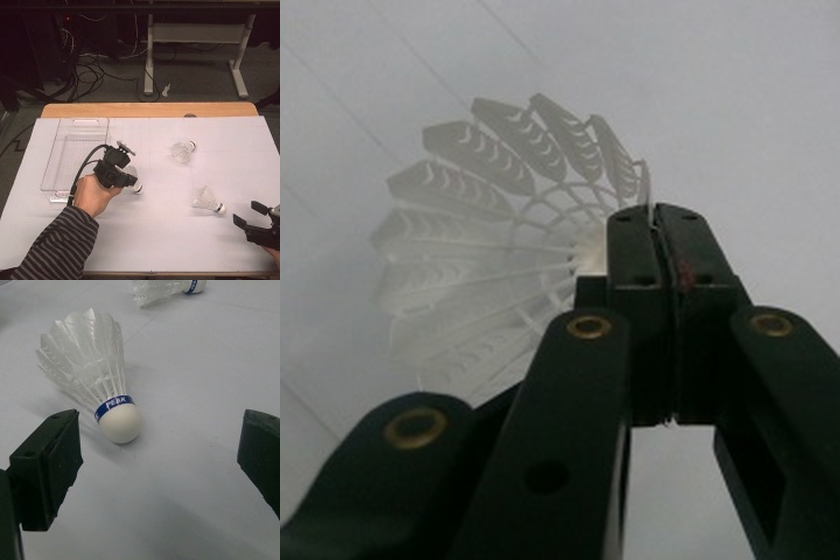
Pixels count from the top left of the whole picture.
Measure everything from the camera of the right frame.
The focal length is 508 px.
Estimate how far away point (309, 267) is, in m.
0.156
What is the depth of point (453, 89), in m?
0.173
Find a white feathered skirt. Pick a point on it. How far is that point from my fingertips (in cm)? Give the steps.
Where the fingertips would meet: at (648, 259), depth ≈ 10.8 cm
White feathered skirt: at (493, 234), depth ≈ 16.9 cm
Ahead = object depth - fingertip depth = 16.9 - 10.8 = 6.1 cm
Right of the fingertips ≈ -4.9 cm
Down from the fingertips ≈ -1.1 cm
Total distance = √(ahead² + right² + down²) = √(6.1² + (-4.9)² + (-1.1)²) = 7.9 cm
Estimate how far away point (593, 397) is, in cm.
6.5
